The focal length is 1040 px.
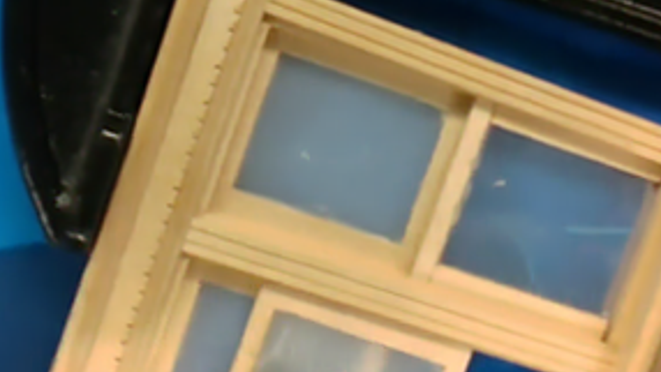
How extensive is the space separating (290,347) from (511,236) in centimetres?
6.8

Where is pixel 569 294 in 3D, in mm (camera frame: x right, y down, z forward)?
(66, 30, 293)

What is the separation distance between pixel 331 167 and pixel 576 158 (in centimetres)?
6.6

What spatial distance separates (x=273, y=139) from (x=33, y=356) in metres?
0.088

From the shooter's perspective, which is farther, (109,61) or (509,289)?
(509,289)

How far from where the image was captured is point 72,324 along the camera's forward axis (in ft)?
0.853

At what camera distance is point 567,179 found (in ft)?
0.940

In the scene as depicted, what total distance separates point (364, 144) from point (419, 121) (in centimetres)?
1.6

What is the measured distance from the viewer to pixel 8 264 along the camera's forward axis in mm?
276

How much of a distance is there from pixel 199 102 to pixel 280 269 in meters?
0.050

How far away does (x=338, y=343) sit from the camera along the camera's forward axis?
287mm

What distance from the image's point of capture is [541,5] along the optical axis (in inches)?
10.66

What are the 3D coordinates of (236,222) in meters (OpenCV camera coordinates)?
(-0.025, 0.010, 0.273)

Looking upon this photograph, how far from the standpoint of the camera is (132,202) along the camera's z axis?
0.841ft

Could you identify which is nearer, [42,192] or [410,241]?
[42,192]

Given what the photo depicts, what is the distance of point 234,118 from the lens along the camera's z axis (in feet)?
0.874

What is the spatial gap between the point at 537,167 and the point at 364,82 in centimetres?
5.3

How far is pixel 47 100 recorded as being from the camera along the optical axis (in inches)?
9.95

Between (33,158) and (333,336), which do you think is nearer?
(33,158)

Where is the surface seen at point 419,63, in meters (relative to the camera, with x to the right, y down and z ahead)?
(0.023, -0.031, 0.267)

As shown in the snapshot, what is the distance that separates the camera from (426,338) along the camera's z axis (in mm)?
286
